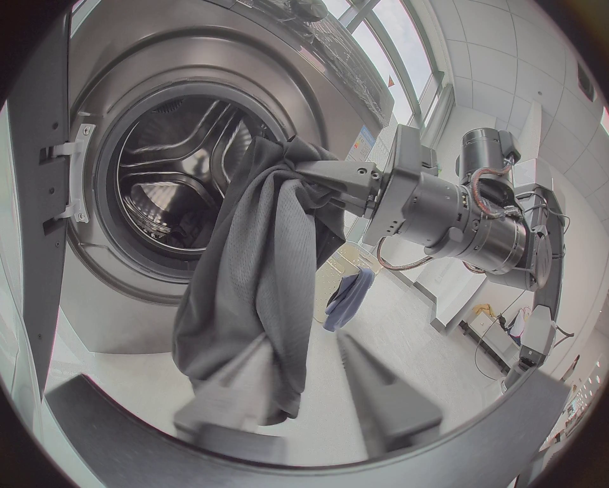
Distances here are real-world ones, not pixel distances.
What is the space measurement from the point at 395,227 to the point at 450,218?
0.132ft

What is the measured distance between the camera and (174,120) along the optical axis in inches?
11.61

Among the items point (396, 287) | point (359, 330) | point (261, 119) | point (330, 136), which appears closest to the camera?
point (261, 119)

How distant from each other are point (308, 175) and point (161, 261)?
11.46 inches

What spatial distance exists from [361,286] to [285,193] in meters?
0.615

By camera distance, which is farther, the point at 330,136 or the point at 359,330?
the point at 359,330

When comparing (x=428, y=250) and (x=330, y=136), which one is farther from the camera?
(x=330, y=136)

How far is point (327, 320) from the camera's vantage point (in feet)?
2.129

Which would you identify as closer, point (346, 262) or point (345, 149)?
point (345, 149)

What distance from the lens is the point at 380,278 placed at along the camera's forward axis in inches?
72.97

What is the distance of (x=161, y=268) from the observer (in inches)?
8.93

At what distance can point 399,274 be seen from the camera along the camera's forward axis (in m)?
2.216

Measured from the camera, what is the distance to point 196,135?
1.134ft

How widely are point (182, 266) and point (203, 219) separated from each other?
17.7 centimetres

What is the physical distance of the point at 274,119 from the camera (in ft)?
0.668

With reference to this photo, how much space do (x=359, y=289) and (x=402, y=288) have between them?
1.712 m

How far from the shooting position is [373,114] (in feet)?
0.909

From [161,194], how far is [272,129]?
40.7cm

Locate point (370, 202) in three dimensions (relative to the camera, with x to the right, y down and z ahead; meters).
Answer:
(0.049, -0.030, 0.115)

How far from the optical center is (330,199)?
0.146m

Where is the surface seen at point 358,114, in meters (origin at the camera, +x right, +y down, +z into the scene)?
(0.106, -0.253, 0.264)

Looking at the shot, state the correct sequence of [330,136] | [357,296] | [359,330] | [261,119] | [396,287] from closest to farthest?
[261,119] < [330,136] < [357,296] < [359,330] < [396,287]

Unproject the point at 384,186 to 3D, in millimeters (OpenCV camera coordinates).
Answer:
(51, -36, 95)
